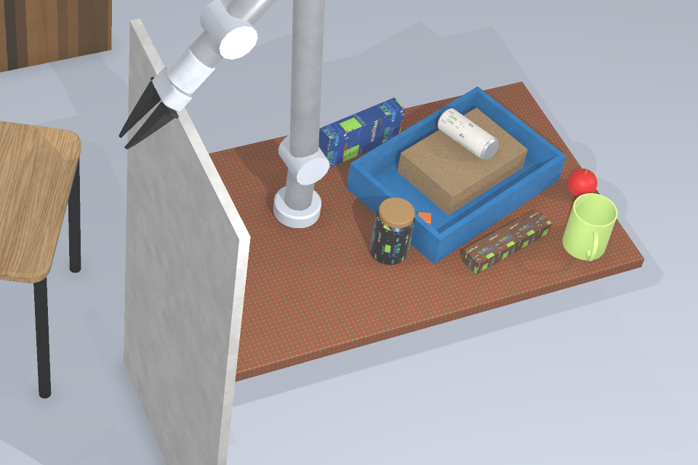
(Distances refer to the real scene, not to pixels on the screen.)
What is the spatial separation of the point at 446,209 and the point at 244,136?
1.153 metres

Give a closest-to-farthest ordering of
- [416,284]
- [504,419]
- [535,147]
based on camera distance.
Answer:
[416,284], [535,147], [504,419]

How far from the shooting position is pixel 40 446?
3.659 meters

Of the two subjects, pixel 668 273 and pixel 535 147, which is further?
pixel 668 273

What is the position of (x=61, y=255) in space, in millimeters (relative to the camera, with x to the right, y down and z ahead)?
(-712, 57, 4028)

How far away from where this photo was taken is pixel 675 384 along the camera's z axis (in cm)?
398.3

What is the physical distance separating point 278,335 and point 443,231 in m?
0.441

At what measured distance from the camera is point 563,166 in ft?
11.432

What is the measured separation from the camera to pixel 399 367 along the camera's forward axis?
392.1 centimetres

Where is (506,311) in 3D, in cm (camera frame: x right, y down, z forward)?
(39.4, 19.8, 407.4)

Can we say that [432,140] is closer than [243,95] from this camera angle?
Yes

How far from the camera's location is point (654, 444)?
12.656 feet

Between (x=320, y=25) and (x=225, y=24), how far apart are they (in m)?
0.206

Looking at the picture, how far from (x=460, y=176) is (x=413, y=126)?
0.154 m

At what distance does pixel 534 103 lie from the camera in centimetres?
360.4

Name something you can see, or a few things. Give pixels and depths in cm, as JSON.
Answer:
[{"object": "box", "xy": [506, 241], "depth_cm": 327.6}]

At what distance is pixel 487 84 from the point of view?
461.4cm

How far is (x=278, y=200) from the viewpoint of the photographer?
3.279 meters
